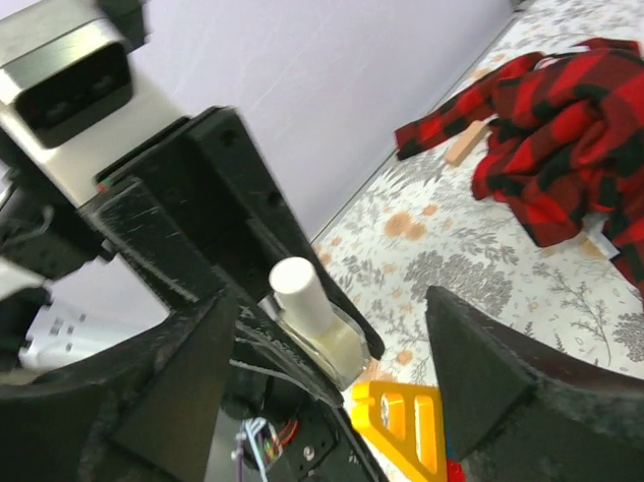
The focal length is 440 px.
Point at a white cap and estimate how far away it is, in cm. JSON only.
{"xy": [293, 279], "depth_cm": 15.1}
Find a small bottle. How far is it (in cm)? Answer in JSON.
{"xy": [316, 323], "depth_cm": 16.4}
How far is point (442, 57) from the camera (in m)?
0.82
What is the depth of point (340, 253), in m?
0.72
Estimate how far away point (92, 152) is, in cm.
17.4
